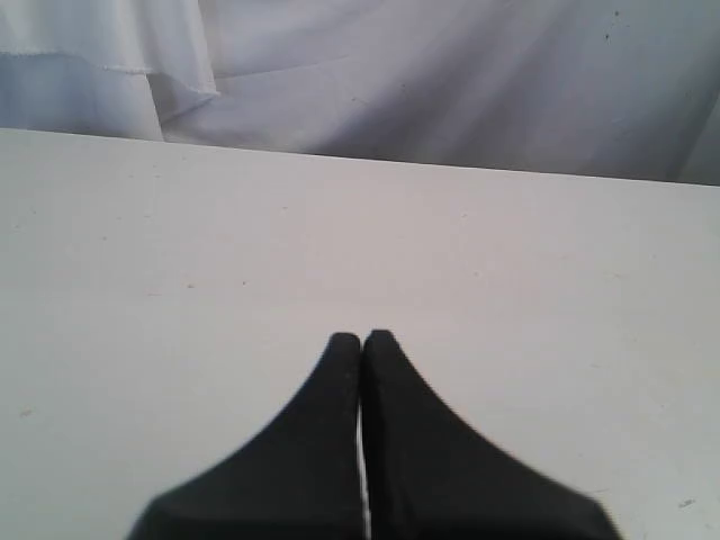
Input: Depth ordering question: point <228, 275> in front of point <294, 339> relative to the camera? (Y/N)
Output: N.
Input: Looking at this photo, what's the depth of point <304, 468>? (in centimetres)
Output: 6.5
Input: Let me know the depth of point <212, 342>. (in centimetres)
Output: 40.2
Input: Less than 180 centimetres from the camera: is that where point <534, 23> is? (Y/N)
Output: Y.
Input: depth from camera for point <432, 371>
(in centimetres)
Output: 38.8
Input: If you stretched a string from point <534, 23> straight to point <212, 342>, how long would it be? (in centimetres)
Output: 65.7
